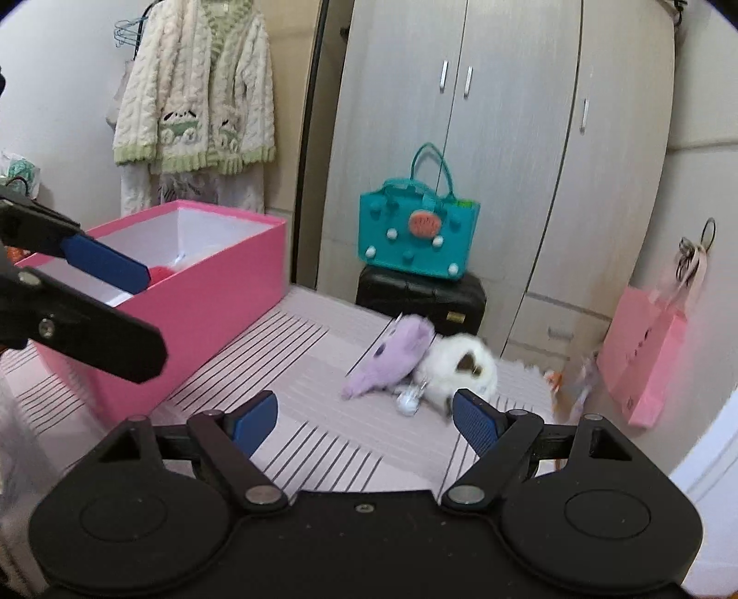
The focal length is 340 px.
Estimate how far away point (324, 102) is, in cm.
111.1
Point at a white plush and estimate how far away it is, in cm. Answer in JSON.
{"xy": [461, 368], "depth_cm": 28.4}
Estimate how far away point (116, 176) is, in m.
1.163
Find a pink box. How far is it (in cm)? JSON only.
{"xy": [207, 295], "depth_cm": 29.5}
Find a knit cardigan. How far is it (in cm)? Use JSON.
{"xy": [193, 92], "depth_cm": 76.1}
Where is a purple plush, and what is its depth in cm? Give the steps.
Location: (392, 362)
Edges: (375, 350), (406, 376)
Size in the image = sqrt((406 - 375)^2 + (376 - 350)^2) = 40 px
Actual size: about 3.9 cm
Depth = focal length * actual size / size in the image = 340 * 3.9 / 40 = 33.1 cm
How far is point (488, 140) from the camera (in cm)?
85.1
